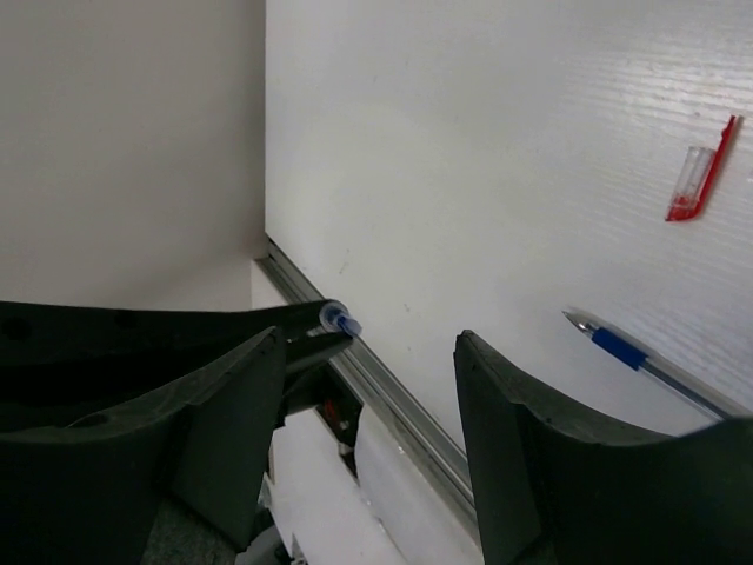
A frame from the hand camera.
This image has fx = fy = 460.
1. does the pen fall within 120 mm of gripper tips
no
